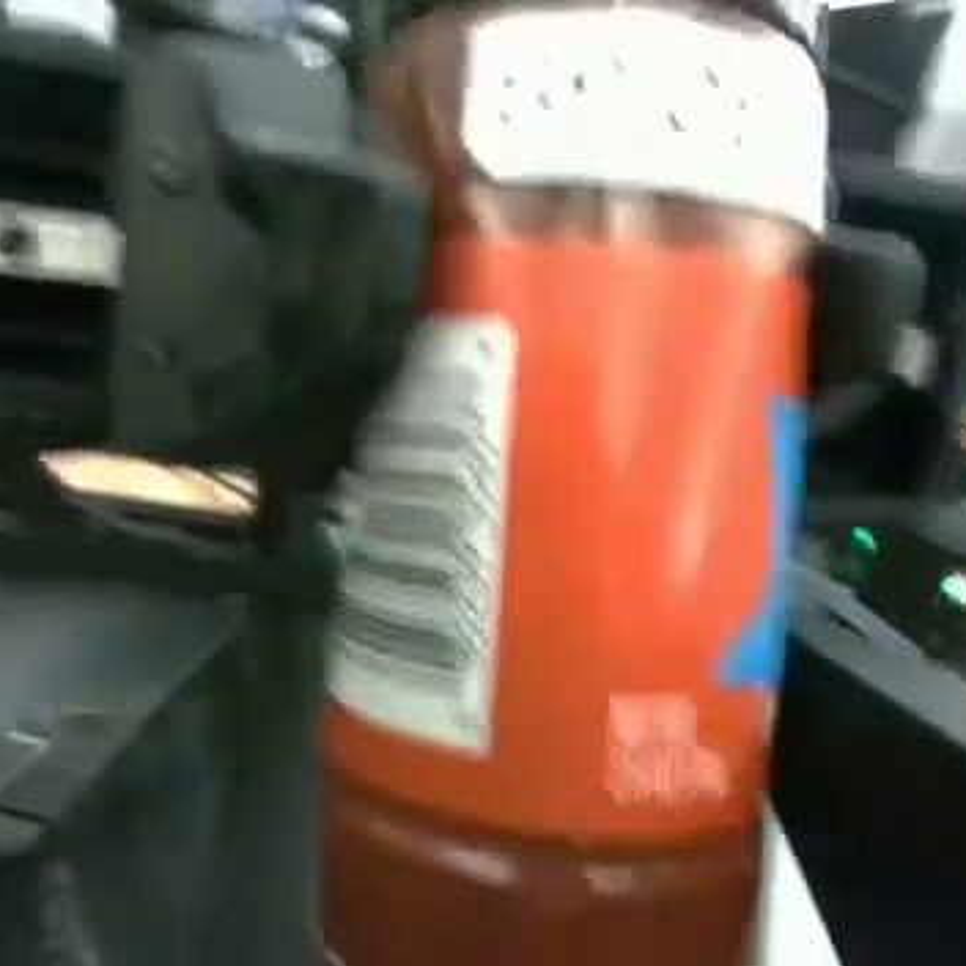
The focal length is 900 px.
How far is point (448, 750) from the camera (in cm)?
8.2
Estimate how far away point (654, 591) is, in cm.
7.6
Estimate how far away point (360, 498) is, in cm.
8.8
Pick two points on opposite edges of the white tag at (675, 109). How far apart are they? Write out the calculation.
Physical size ≈ 3.4 cm
Opposite edges: (467, 79), (825, 132)
Size in pixels = √((825 - 467)² + (132 - 79)²) = 362 px
